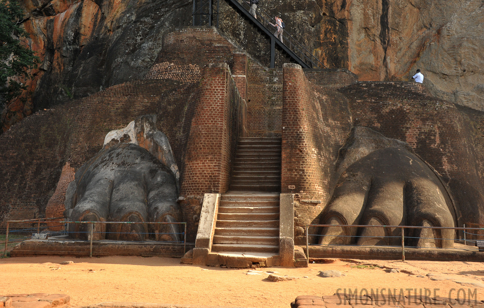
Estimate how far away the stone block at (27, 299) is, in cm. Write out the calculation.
Edge pixels: (18, 299), (38, 299)
True span ≈ 24.6 cm
Span in pixels = 38 - 18 = 20 px
Focal length ≈ 450 px
Depth = focal length × true span / span in pixels = 450 × 24.6 / 20 = 553.5 cm
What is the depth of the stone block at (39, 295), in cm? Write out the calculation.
Edge pixels: (27, 295), (47, 295)
True span ≈ 25.3 cm
Span in pixels = 47 - 27 = 20 px
Depth = focal length × true span / span in pixels = 450 × 25.3 / 20 = 569.2 cm
